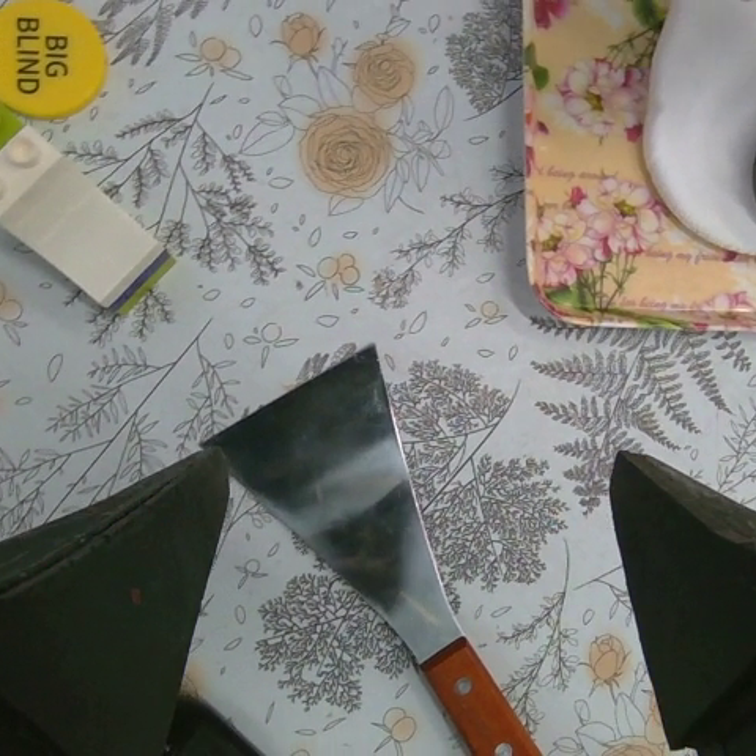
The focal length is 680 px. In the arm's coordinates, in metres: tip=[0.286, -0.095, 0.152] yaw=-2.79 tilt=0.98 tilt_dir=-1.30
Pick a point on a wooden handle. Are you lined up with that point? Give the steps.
Wooden handle: at (482, 725)
Spot straight below the gripper: (386, 464)
Offset right in the image ≈ 0.040 m
Offset up in the image ≈ -0.104 m
Image right, in the arm's axes = (cos(yaw), sin(yaw)) = (cos(-2.79), sin(-2.79)) = (-0.939, -0.344)
Image up, in the arm's axes = (-sin(yaw), cos(yaw)) = (0.344, -0.939)
Move = offset right × image right + offset up × image up = 0.040 × (-0.939, -0.344) + (-0.104) × (0.344, -0.939) = (-0.073, 0.084) m
Goal = tip + move = (0.286, -0.095) + (-0.073, 0.084) = (0.213, -0.011) m
Distance to move = √((-0.073)² + 0.084²) = 0.111 m
Lined up (within 0.02 m)? 0.111 ≥ 0.02, so no
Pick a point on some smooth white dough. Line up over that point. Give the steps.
Smooth white dough: at (752, 55)
Spot straight below the gripper: (386, 464)
Offset right in the image ≈ 0.165 m
Offset up in the image ≈ 0.185 m
Image right, in the arm's axes = (cos(yaw), sin(yaw)) = (cos(-2.79), sin(-2.79)) = (-0.939, -0.344)
Image up, in the arm's axes = (-sin(yaw), cos(yaw)) = (0.344, -0.939)
Move = offset right × image right + offset up × image up = 0.165 × (-0.939, -0.344) + 0.185 × (0.344, -0.939) = (-0.091, -0.230) m
Goal = tip + move = (0.286, -0.095) + (-0.091, -0.230) = (0.195, -0.325) m
Distance to move = √((-0.091)² + (-0.230)²) = 0.247 m
Lined up already (within 0.02 m)? 0.247 ≥ 0.02, so no
